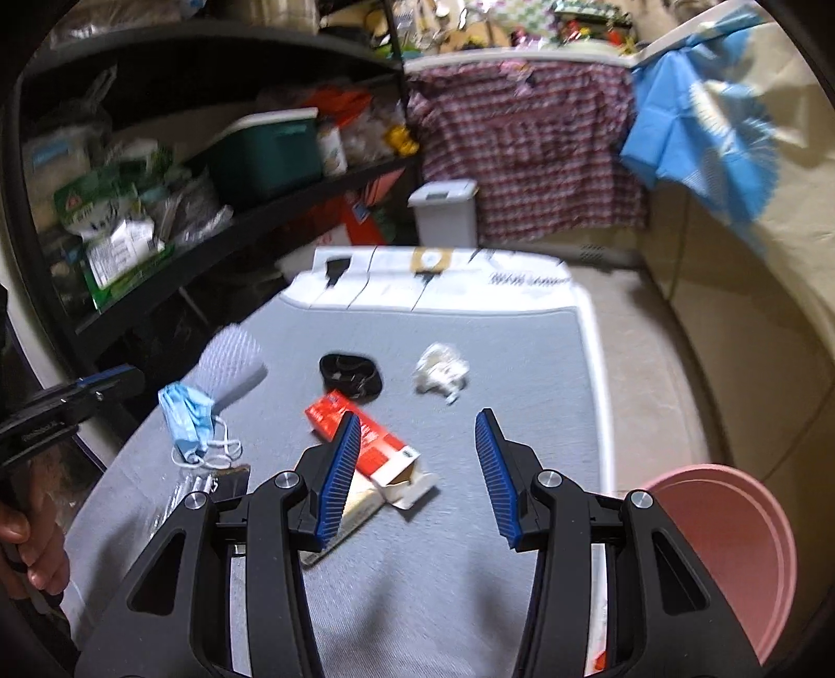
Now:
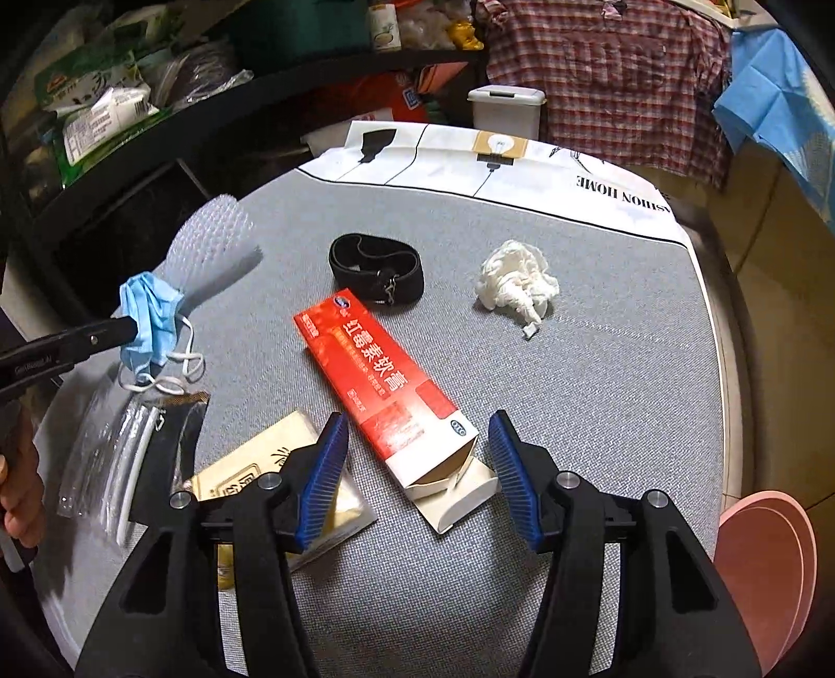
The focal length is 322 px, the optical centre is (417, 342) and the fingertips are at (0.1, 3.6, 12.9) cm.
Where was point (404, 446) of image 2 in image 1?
[379, 467]
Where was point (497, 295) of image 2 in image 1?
[427, 381]
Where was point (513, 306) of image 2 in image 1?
[437, 386]
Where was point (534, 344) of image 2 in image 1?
[455, 406]
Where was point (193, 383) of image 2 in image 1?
[235, 460]
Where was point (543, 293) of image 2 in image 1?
[457, 374]
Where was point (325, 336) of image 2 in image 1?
[326, 419]
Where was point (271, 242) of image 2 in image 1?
[272, 360]
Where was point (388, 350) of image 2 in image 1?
[366, 421]
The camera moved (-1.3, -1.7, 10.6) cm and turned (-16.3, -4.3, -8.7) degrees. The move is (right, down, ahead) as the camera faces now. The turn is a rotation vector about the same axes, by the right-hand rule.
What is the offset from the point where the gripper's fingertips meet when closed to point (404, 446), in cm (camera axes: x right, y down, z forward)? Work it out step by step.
Match in image 1: (379, 467)
Lens distortion: too large to triangulate
Depth ≈ 11.1 cm
Right of the camera = (x − centre x) × depth ÷ focal length = (404 − 417) × 11.1 ÷ 322 = -0.4 cm
Down from the camera = (y − centre y) × depth ÷ focal length = (446 − 342) × 11.1 ÷ 322 = 3.6 cm
From the fingertips = (right, down, depth) − fingertips = (-0.4, 3.6, 11.1) − (0.1, 3.6, 12.9) = (-0.5, 0.0, -1.8) cm
Between the fingers? yes
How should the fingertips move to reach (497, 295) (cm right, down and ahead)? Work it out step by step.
Match in image 1: (427, 381)
Lens distortion: too large to triangulate
Depth ≈ 17.4 cm
Right of the camera = (x − centre x) × depth ÷ focal length = (497 − 417) × 17.4 ÷ 322 = 4.3 cm
Down from the camera = (y − centre y) × depth ÷ focal length = (295 − 342) × 17.4 ÷ 322 = -2.5 cm
From the fingertips = (right, down, depth) − fingertips = (4.3, -2.5, 17.4) − (0.1, 3.6, 12.9) = (4.2, -6.1, 4.5) cm
Between the fingers? no
